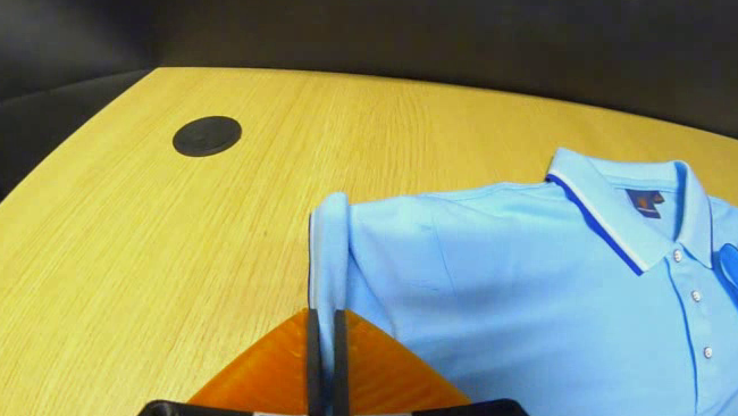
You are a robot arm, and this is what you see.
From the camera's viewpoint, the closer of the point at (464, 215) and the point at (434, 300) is the point at (434, 300).
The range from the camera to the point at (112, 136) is 8.8 inches.
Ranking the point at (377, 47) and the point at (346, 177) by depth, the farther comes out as the point at (377, 47).
